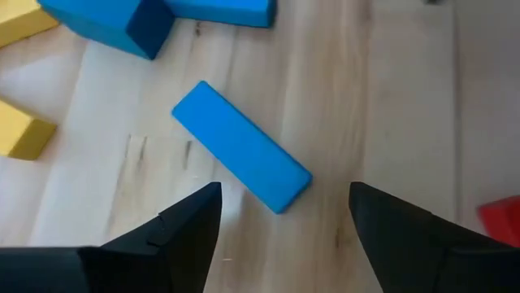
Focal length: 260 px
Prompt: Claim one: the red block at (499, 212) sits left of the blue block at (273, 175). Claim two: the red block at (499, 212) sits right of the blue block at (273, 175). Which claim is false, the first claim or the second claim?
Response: the first claim

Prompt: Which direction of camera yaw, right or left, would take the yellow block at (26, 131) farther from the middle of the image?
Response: right

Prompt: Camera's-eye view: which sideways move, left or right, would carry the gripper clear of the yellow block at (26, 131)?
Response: right

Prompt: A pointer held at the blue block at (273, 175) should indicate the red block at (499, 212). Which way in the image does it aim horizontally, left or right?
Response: right

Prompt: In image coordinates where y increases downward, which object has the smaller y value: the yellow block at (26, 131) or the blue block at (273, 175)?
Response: the yellow block

